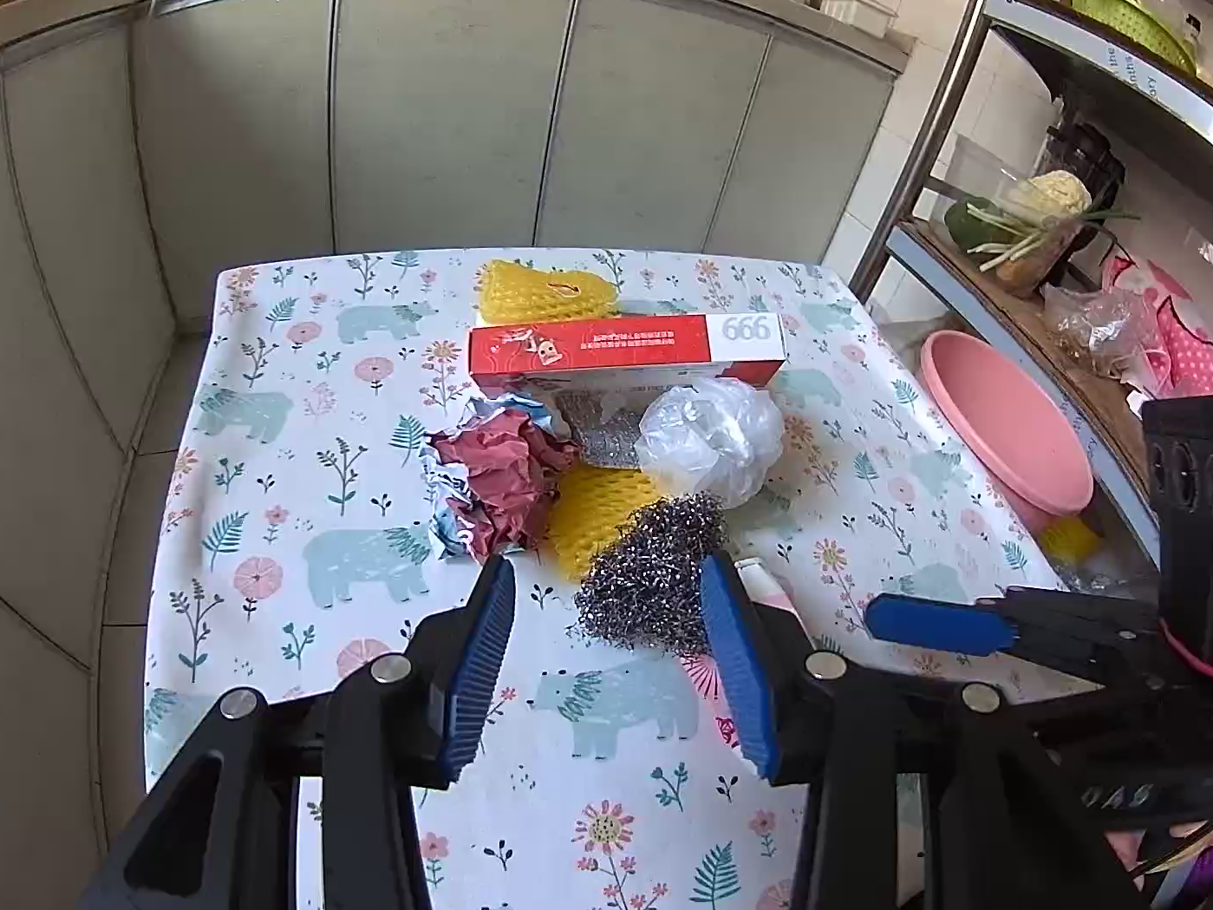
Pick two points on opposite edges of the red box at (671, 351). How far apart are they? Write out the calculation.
Physical size ≈ 13.6 cm
Opposite edges: (468, 357), (783, 348)
Size in pixels = sqrt((783 - 468)^2 + (357 - 348)^2) = 315 px
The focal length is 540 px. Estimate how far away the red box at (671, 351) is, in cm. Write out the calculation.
Distance from the camera = focal length * physical size / size in pixels = 540 * 13.6 / 315 = 23.3 cm
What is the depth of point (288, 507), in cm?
21.0
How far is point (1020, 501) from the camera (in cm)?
32.8
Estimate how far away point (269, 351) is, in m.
0.270
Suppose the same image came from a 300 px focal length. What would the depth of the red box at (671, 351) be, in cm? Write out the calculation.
Distance from the camera = focal length * physical size / size in pixels = 300 * 13.6 / 315 = 13.0 cm
